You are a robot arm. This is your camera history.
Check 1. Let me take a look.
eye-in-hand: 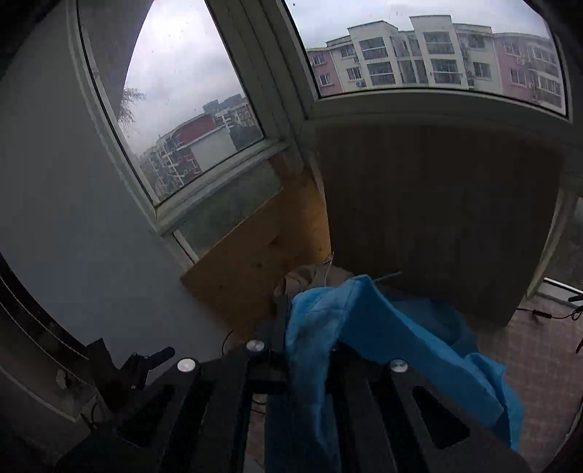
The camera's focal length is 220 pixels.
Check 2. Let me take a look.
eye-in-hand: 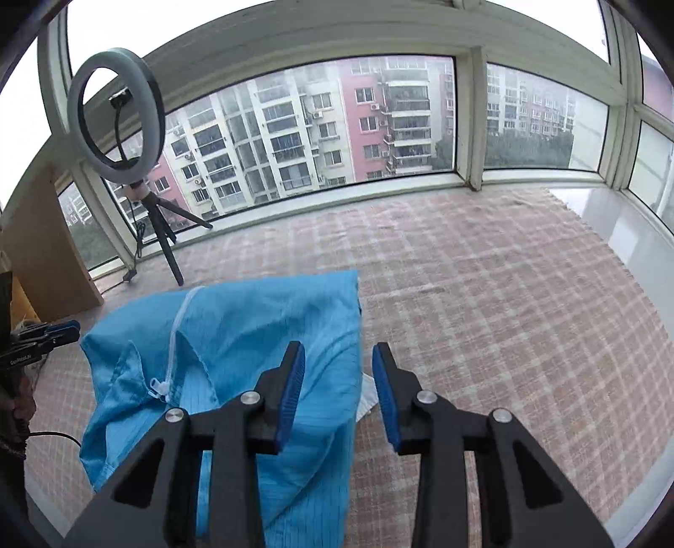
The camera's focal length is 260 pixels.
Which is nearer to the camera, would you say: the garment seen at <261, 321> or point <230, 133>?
garment seen at <261, 321>
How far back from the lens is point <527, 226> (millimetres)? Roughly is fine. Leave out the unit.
402
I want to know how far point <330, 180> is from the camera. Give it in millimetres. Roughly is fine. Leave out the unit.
536
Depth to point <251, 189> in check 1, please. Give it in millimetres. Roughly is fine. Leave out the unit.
563
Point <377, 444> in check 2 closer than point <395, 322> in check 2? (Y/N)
Y
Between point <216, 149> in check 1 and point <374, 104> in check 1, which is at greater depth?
point <216, 149> in check 1
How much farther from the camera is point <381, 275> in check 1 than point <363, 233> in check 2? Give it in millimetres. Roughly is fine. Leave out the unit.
96
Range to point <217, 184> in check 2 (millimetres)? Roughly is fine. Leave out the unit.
500
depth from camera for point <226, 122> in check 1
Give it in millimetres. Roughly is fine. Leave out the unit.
489
